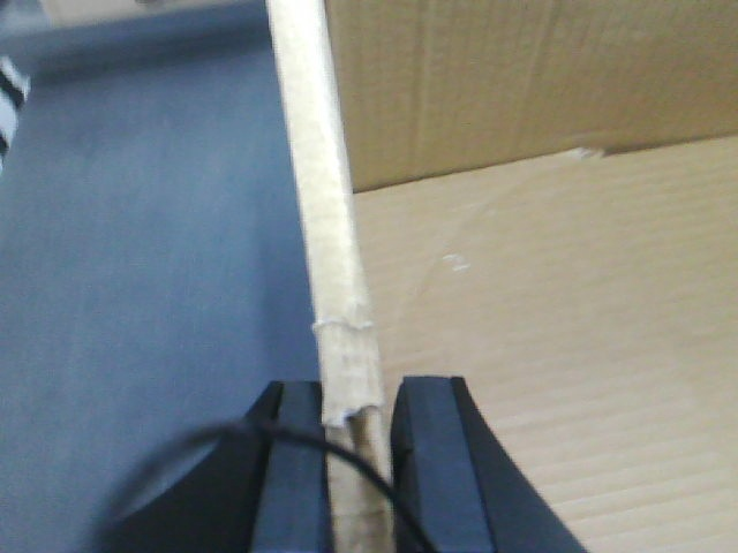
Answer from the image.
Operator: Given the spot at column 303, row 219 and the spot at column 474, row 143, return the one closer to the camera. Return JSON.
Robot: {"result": "spot at column 303, row 219"}
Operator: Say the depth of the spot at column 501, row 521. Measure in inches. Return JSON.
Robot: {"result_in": 2.8}
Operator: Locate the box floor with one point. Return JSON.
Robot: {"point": [554, 323]}
